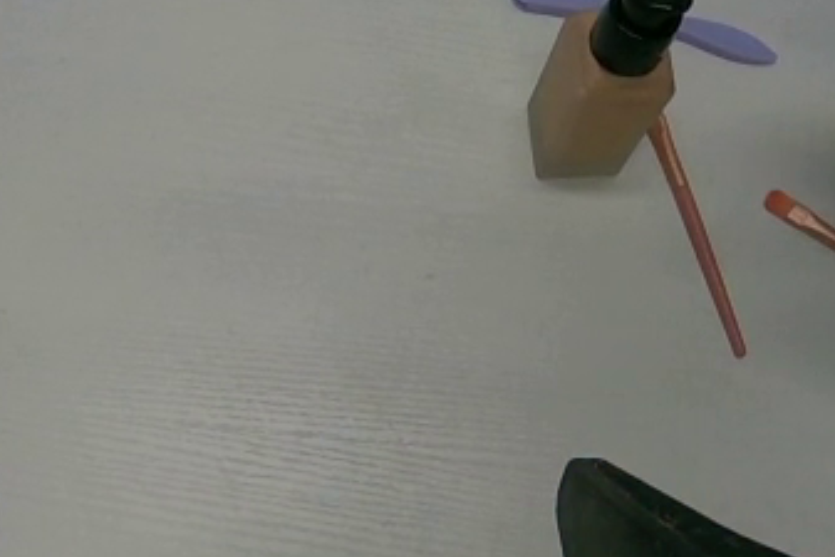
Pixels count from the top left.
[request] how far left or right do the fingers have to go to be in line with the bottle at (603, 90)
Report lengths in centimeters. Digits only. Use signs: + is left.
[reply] -9.6
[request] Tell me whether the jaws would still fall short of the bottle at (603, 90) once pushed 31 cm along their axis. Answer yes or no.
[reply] No.
